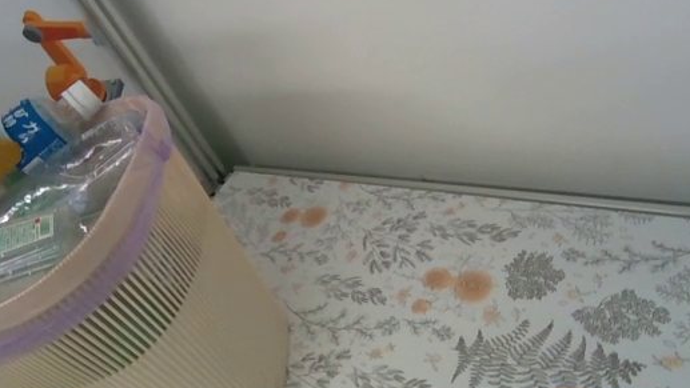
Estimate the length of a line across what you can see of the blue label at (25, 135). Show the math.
Physical size ≈ 4.9 cm
Edge pixels: (7, 113), (46, 160)
Size in pixels = √((46 − 7)² + (160 − 113)²) = 61 px
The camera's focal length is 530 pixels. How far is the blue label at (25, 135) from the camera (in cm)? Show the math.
Distance from the camera = focal length × physical size / size in pixels = 530 × 4.9 / 61 = 42.6 cm
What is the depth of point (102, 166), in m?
0.420
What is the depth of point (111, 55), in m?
0.790
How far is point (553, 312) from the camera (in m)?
0.495
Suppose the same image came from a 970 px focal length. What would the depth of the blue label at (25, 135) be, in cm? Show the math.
Distance from the camera = focal length × physical size / size in pixels = 970 × 4.9 / 61 = 77.9 cm
